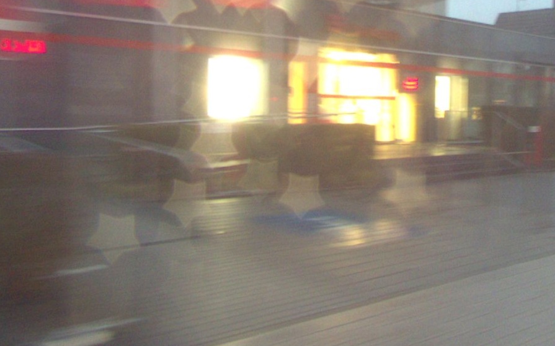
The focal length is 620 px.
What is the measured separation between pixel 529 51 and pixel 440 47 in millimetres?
4402

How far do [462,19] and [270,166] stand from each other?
33.1 feet

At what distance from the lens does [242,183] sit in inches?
408

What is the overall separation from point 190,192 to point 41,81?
12.1 ft

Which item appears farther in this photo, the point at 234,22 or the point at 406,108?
the point at 406,108

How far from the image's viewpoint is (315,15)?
1448 centimetres

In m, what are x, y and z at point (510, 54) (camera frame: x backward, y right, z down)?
(-19.44, 7.62, -3.74)

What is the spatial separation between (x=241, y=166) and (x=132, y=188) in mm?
2204

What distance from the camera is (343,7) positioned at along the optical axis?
15.0 metres

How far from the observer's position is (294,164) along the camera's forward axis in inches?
424

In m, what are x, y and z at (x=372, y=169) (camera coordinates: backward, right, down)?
(-11.73, 1.84, -0.07)

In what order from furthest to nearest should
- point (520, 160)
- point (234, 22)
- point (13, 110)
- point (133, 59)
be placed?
point (520, 160) > point (234, 22) > point (133, 59) > point (13, 110)

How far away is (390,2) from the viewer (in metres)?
18.7

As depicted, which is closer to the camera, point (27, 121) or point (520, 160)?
point (27, 121)

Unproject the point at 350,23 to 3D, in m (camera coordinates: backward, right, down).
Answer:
(-15.08, 1.81, -3.59)

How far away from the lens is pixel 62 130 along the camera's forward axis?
11312 mm

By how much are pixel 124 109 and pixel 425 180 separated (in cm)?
605

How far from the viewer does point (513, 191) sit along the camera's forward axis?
11.2 metres

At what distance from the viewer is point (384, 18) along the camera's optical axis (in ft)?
51.8

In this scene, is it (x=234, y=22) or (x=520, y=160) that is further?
(x=520, y=160)

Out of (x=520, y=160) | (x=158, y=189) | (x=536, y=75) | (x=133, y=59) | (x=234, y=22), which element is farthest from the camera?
(x=536, y=75)

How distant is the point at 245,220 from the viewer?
7.63m

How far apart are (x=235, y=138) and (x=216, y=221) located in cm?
296
